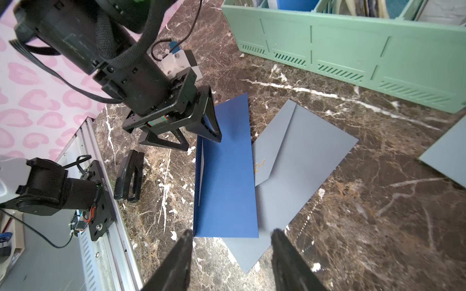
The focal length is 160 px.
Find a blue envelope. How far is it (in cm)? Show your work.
Location: (227, 181)
Edges: (195, 169), (253, 165)
Size in the image = sqrt((253 - 195)**2 + (169 - 165)**2) = 58 px
Real size ~ 10.1 cm
Depth = focal length * real size / size in the image = 160 * 10.1 / 58 = 27.9 cm
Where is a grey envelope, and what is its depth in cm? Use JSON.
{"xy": [308, 151], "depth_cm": 22.9}
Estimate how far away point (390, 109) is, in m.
0.203
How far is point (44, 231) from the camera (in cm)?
46.1
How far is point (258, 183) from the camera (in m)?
0.242
